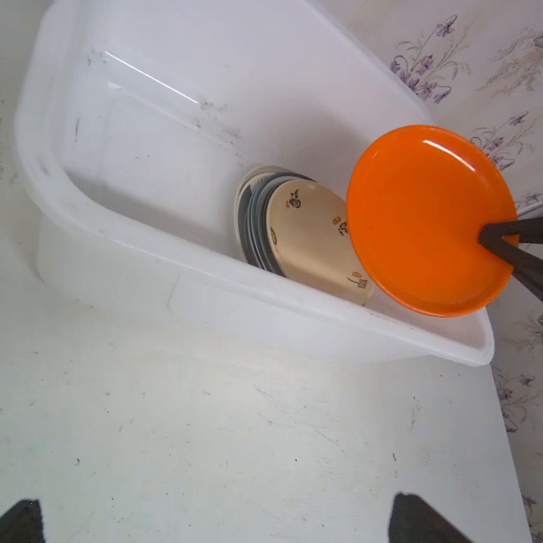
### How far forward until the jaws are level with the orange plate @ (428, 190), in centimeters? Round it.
27

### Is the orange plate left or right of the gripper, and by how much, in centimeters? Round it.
right 18

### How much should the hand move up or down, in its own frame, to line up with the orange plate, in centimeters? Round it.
up 3

